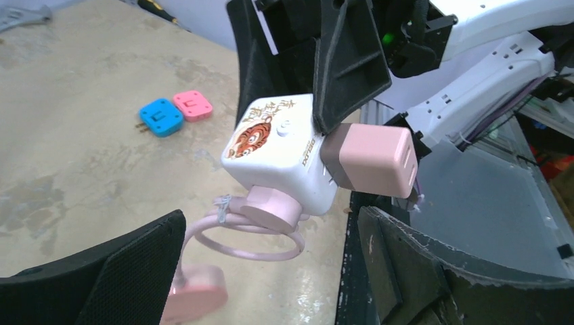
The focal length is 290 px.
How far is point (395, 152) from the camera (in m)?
0.146
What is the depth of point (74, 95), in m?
0.485
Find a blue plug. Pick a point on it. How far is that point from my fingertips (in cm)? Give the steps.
Where the fingertips would meet: pixel (275, 212), depth ≈ 14.8 cm
Blue plug: pixel (160, 114), depth ≈ 49.5 cm
Ahead = object depth − fingertip depth = 49.5 − 14.8 = 34.7 cm
Right of the fingertips ≈ -21.6 cm
Down from the fingertips ≈ -11.0 cm
Total distance = √(ahead² + right² + down²) = √(34.7² + (-21.6)² + (-11.0)²) = 42.3 cm
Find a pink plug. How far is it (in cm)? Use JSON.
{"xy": [190, 101], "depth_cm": 54.7}
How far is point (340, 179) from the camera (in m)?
0.180
